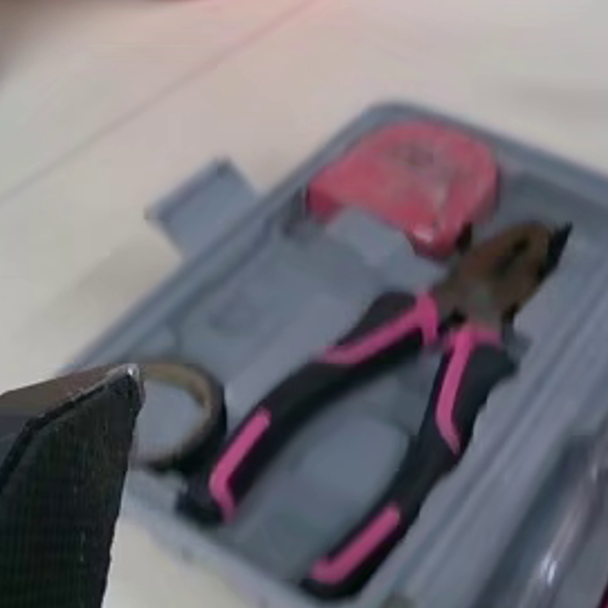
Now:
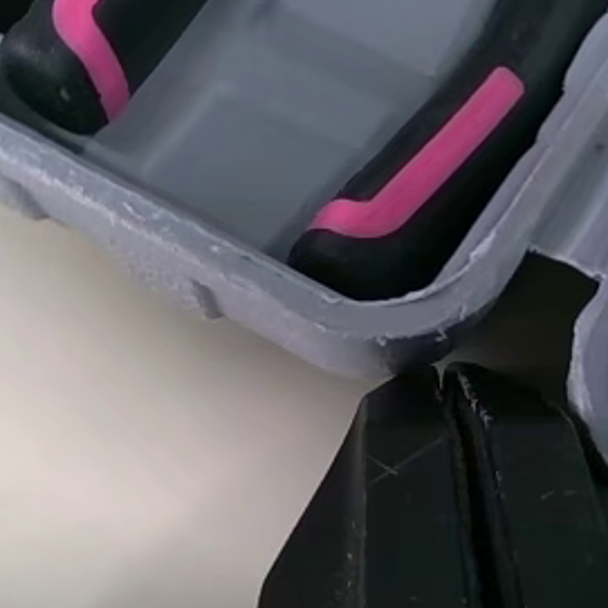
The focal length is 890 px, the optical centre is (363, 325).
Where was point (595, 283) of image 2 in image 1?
[415, 604]
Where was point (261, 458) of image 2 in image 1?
out of view
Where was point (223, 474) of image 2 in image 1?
out of view
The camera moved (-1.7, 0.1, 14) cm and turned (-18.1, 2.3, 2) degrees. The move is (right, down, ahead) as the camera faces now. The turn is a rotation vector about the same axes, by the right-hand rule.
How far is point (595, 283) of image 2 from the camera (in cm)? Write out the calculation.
In image 1: (415, 604)
Lens distortion: small
Without the rotation = (415, 604) rotated by (18.1, -2.3, -2) degrees = (382, 313)
Parallax in x = 382 - 595 = -213 px
Pixels from centre = 382 - 363 = 19 px
Depth = (focal length * move right - pixels from centre * move ahead) / parallax = (890 * (-1.7) - 19 * 14) / (-213) = (-1513 - 266) / (-213) = -1779 / (-213) = 8.4 cm
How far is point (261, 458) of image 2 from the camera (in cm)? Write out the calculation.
In image 1: out of view, so can't triangulate
Estimated depth ~ 9.9 cm
